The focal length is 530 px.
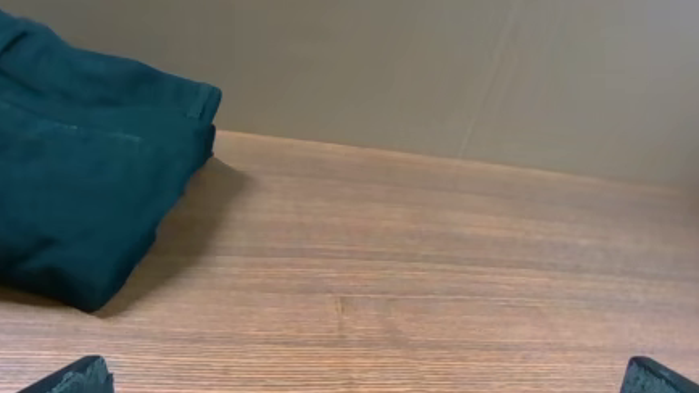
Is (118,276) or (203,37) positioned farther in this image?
(203,37)

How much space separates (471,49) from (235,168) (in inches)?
11.69

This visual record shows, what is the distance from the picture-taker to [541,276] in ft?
1.541

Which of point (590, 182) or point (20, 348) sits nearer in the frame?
point (20, 348)

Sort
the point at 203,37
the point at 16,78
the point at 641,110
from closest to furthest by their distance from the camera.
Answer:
the point at 16,78
the point at 203,37
the point at 641,110

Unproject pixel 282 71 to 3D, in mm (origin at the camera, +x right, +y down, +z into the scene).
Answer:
(-74, -139, 585)

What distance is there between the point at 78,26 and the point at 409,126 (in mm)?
374

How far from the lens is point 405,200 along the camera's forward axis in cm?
54.8

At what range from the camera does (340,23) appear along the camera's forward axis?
1.850 ft

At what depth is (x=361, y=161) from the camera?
607mm

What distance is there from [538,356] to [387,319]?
0.376 ft

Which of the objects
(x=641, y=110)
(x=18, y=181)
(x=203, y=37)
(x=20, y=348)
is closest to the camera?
(x=20, y=348)

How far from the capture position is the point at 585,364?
37.7 centimetres

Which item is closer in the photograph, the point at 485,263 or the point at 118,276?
the point at 118,276

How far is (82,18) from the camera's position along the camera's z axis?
0.534m

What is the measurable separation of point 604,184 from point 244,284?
527mm

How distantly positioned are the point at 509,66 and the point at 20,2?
52.2cm

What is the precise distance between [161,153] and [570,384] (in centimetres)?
33.8

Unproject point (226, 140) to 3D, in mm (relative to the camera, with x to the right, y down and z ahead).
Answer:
(-137, -62, 592)

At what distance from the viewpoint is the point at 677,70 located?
0.639 m

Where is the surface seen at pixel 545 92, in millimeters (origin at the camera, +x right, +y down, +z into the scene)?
(242, -128, 635)

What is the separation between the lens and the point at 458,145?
26.05 inches

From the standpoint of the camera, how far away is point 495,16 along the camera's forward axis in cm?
57.9
